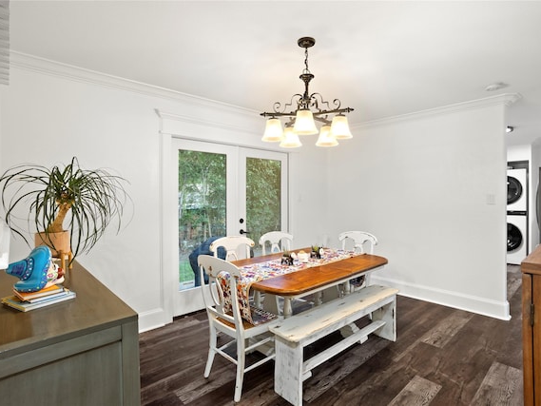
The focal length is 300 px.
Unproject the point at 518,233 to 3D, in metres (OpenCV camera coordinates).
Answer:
(4.54, 0.56, 5.30)

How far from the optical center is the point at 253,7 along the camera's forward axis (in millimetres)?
1649

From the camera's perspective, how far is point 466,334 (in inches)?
107

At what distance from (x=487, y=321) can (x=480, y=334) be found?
37 cm

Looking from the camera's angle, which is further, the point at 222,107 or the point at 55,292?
the point at 222,107

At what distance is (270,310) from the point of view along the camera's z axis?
2.58m

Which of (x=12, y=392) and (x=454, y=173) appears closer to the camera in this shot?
(x=12, y=392)

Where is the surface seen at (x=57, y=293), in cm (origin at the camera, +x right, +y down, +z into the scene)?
(-80, 34, 118)

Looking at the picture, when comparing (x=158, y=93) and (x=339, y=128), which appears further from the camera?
(x=158, y=93)

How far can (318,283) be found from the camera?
6.64ft

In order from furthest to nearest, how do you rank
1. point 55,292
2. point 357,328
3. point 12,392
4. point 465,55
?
point 357,328, point 465,55, point 55,292, point 12,392

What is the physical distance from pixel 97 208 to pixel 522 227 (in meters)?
6.59

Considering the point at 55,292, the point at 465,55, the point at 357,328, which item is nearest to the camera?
the point at 55,292

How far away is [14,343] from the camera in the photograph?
85 centimetres

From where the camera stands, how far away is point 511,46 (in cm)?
199

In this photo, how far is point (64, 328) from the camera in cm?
94

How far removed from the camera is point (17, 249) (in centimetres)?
235

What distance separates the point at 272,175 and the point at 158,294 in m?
2.01

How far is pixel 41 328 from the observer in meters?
0.93

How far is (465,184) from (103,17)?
365cm

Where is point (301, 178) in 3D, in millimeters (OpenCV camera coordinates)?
(463, -358, 4358)

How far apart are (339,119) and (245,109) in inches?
69.2

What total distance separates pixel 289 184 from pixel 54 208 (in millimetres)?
2929
